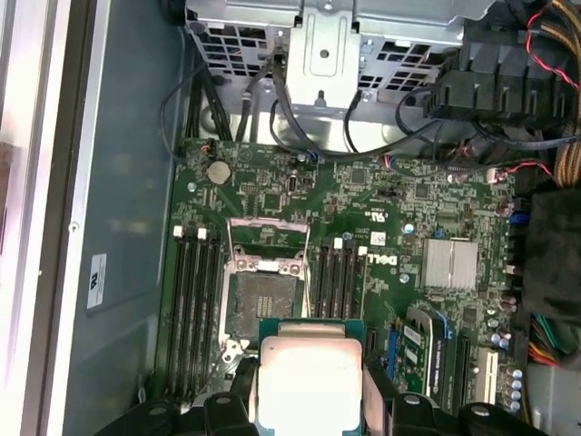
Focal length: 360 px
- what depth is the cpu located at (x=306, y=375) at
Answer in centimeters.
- About 14.8 cm
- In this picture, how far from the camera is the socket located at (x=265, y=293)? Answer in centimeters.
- About 31.5 cm
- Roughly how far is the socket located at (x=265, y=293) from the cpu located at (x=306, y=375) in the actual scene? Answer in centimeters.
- About 16.9 cm
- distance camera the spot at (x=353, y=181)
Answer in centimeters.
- About 32.2 cm
